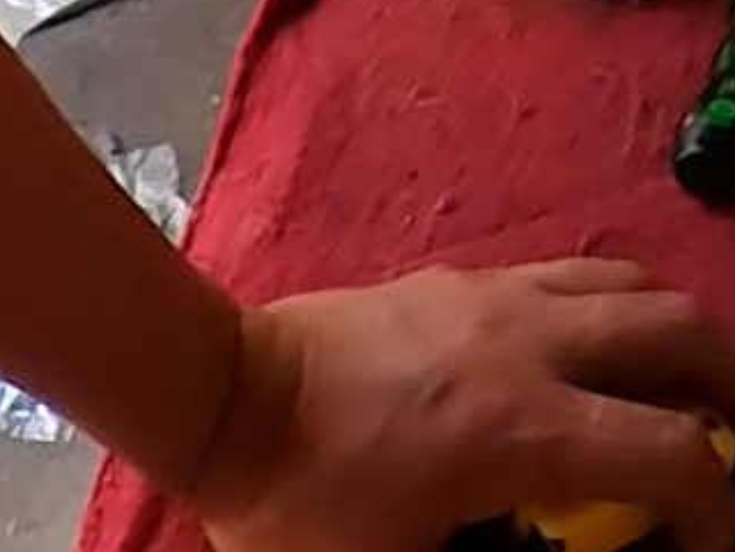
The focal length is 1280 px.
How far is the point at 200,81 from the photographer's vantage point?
1734 mm

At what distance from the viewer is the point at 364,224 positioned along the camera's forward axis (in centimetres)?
45.9

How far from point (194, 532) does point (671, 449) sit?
0.143 m

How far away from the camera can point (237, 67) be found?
0.513 meters

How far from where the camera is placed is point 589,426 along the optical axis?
1.130 ft

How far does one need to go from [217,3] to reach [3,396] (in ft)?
2.205

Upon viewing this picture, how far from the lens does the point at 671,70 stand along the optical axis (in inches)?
20.20

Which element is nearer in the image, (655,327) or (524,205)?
(655,327)

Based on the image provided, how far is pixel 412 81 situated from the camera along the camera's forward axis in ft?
1.686

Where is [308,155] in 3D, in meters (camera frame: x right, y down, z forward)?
(-0.022, -0.046, 0.489)

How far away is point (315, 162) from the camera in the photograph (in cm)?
48.4

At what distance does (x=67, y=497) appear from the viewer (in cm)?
131.7

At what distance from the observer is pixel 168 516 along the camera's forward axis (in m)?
0.392

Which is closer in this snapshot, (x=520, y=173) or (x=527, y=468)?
(x=527, y=468)

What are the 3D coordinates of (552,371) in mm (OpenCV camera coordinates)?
(51, 26, 358)

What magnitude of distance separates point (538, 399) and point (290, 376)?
0.069 metres

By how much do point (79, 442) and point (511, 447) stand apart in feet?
3.491

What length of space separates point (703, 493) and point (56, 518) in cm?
104.0

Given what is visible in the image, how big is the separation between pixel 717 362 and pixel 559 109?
0.162 m

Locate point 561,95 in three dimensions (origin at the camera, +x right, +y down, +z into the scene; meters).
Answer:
(0.076, -0.071, 0.504)

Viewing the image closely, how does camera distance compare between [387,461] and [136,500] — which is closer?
[387,461]

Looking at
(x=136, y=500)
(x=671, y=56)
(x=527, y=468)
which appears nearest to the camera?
(x=527, y=468)

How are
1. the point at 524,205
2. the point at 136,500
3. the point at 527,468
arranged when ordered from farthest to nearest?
the point at 524,205 → the point at 136,500 → the point at 527,468
